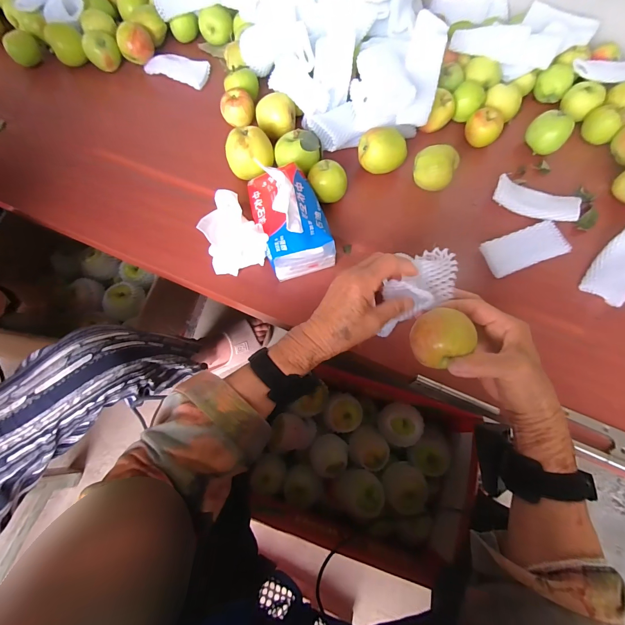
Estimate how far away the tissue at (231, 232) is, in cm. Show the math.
Endpoints: (216, 190), (248, 266)
Physical size ≈ 11.9 cm
Size in pixels = sqrt((248 - 216)^2 + (266 - 190)^2) = 82 px
Focal length ≈ 320 px
Depth = focal length * physical size / size in pixels = 320 * 11.9 / 82 = 46.4 cm
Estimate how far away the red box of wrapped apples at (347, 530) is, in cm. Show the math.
Endpoints: (252, 491), (444, 565)
Physical size ≈ 38.5 cm
Size in pixels = sqrt((444 - 252)^2 + (565 - 491)^2) = 206 px
Depth = focal length * physical size / size in pixels = 320 * 38.5 / 206 = 59.8 cm
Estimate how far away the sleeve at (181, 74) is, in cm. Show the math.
Endpoints: (150, 59), (209, 77)
Physical size ≈ 11.9 cm
Size in pixels = sqrt((209 - 150)^2 + (77 - 59)^2) = 62 px
Depth = focal length * physical size / size in pixels = 320 * 11.9 / 62 = 61.4 cm
